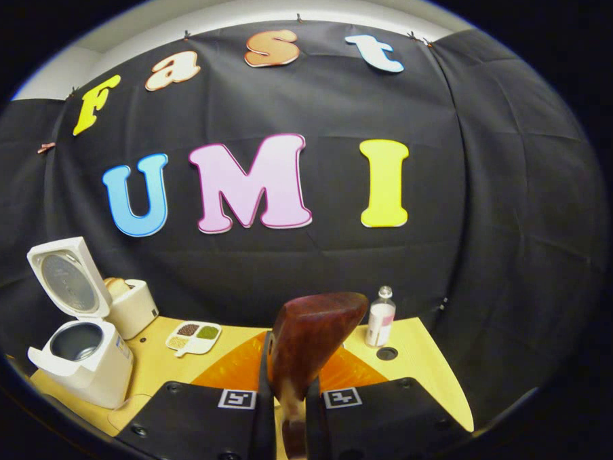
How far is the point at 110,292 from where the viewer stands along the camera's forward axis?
0.43m

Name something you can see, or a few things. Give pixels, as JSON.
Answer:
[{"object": "rice cooker", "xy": [82, 352]}]

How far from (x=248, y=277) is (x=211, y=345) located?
0.28m

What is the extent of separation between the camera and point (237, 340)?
1.752 ft

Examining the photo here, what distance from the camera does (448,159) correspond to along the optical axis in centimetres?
64.4

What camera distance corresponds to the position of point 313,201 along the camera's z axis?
0.64 m

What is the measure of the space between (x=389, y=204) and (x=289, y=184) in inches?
12.77

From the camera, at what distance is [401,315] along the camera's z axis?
756mm

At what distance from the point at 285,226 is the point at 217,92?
0.56 meters

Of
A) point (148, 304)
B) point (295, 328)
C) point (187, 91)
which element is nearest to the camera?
point (295, 328)

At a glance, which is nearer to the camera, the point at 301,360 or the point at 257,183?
the point at 301,360

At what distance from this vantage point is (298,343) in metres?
0.06

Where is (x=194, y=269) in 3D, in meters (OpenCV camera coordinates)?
(-0.379, 0.152, 0.660)

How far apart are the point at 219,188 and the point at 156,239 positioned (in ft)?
1.01

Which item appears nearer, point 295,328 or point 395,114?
point 295,328

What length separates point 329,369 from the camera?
8.6cm

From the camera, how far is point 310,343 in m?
0.06

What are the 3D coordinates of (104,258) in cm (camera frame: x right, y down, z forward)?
(-77.2, 12.0, 56.1)
